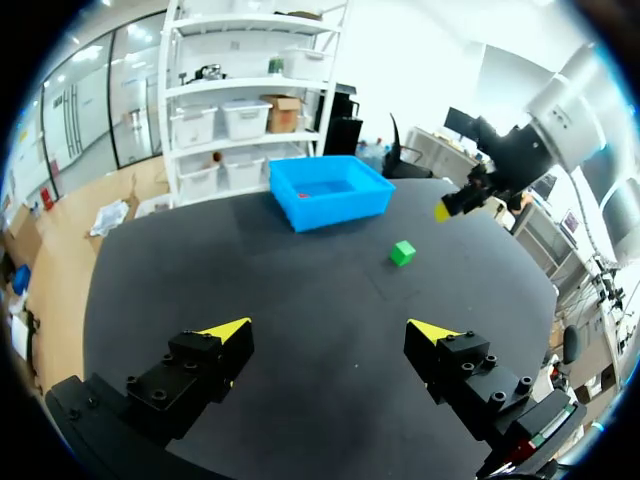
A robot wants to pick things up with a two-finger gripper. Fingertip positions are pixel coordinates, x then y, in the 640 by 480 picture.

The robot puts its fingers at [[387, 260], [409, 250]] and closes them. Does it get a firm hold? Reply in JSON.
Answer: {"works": true}

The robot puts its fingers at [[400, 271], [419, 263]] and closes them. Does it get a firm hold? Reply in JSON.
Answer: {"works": false, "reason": "slips"}

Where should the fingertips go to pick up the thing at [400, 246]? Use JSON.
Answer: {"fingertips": [[390, 260], [414, 257]]}

